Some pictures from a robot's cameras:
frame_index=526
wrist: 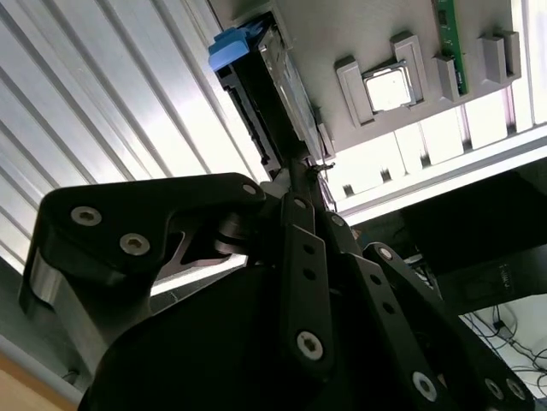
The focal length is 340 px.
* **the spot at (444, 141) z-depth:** 0.319 m
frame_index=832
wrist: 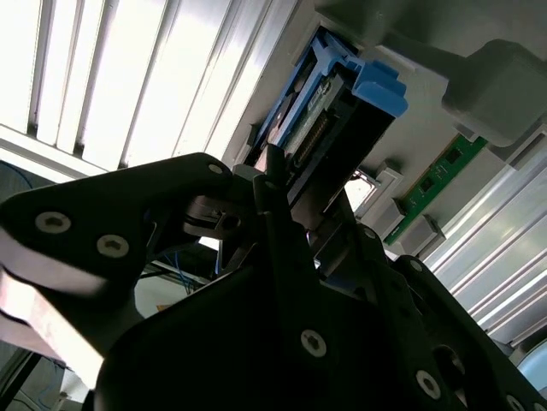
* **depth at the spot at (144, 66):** 0.254 m
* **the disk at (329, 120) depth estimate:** 0.124 m
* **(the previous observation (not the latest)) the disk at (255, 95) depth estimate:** 0.149 m
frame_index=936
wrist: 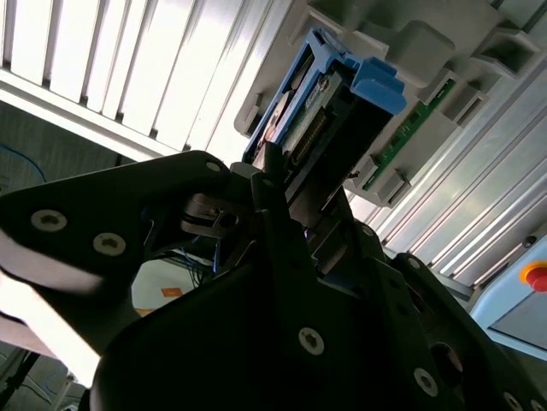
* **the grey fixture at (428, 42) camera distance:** 0.188 m
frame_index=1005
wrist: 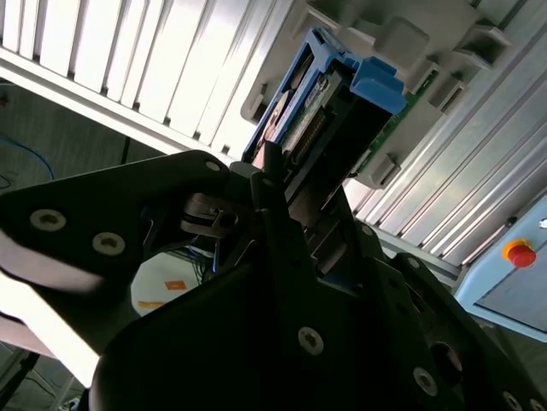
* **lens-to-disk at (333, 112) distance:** 0.124 m
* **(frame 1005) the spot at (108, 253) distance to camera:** 0.068 m
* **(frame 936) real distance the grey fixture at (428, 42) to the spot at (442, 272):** 0.367 m
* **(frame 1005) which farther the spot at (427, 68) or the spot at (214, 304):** the spot at (427, 68)
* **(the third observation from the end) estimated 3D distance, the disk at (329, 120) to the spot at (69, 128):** 0.254 m
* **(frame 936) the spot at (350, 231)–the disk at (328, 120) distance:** 0.042 m
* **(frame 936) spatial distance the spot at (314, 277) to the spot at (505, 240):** 0.457 m
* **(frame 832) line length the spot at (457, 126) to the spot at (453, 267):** 0.158 m
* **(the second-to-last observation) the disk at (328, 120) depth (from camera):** 0.125 m
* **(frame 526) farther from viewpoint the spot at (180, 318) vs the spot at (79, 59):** the spot at (79, 59)
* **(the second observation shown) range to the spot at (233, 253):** 0.110 m
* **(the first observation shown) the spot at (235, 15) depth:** 0.264 m
